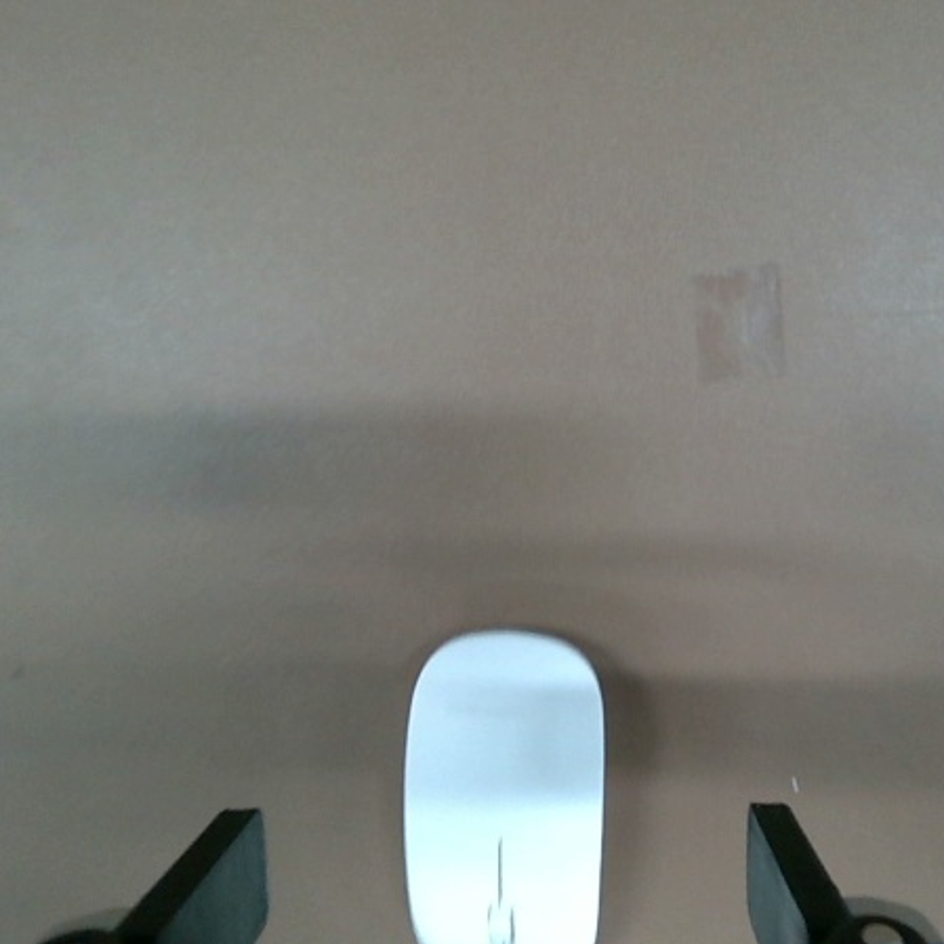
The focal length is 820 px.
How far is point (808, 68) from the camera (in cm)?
20.9
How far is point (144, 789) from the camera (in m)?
0.270
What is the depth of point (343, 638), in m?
0.253
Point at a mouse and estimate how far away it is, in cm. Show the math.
Position in the image: (505, 734)
Opposite edges: (405, 803), (603, 809)
Size in pixels = √((603 − 405)² + (809 − 803)²) = 198 px
Real size ≈ 5.9 cm
Depth = focal length × real size ÷ size in pixels = 820 × 5.9 ÷ 198 = 24.4 cm
